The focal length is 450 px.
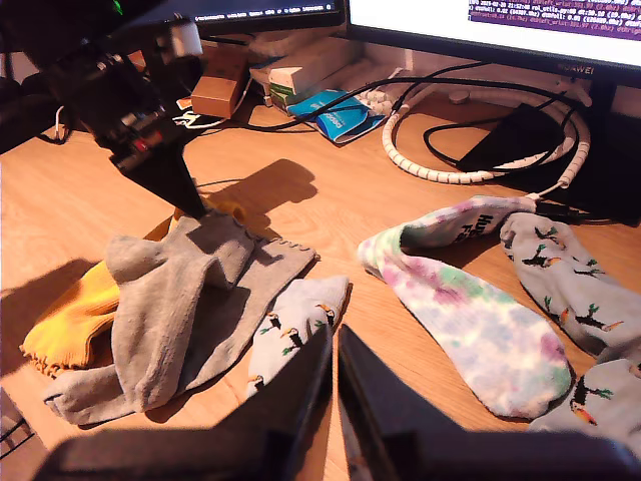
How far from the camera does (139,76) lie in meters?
0.35

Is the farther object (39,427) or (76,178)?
(76,178)

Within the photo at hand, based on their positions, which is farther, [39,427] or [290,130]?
[290,130]

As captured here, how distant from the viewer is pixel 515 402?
285 mm

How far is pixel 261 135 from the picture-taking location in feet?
2.06

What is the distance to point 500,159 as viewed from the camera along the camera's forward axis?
1.595 ft

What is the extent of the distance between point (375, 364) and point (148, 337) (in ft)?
0.91

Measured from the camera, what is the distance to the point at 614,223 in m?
0.41

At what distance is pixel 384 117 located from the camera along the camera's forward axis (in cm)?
60.1

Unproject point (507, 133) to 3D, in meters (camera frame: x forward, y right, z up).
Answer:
(0.520, 0.205, 0.124)

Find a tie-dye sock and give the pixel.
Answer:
[471, 322]

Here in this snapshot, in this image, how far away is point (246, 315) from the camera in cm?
38.3

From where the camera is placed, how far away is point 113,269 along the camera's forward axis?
34.2 cm

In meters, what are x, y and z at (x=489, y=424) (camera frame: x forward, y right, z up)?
(0.297, 0.106, -0.118)

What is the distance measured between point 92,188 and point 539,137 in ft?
1.80

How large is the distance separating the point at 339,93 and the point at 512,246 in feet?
1.14

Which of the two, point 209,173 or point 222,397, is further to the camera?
point 209,173

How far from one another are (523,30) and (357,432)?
0.43m
